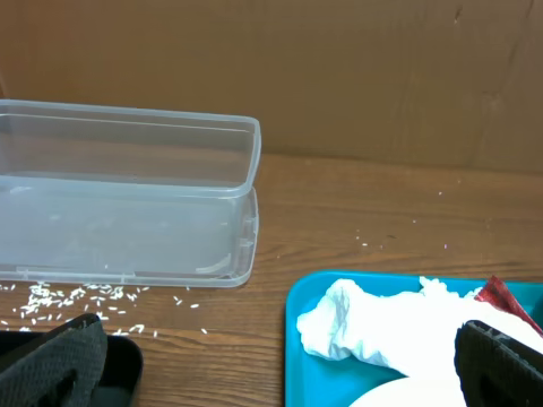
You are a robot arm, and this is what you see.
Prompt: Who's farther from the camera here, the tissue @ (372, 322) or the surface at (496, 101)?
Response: surface at (496, 101)

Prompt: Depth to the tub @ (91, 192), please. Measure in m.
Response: 0.296

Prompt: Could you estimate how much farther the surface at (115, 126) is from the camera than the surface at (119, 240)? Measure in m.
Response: 0.112

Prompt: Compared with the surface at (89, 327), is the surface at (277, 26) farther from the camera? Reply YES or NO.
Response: YES

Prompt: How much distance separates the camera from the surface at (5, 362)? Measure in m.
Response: 0.067

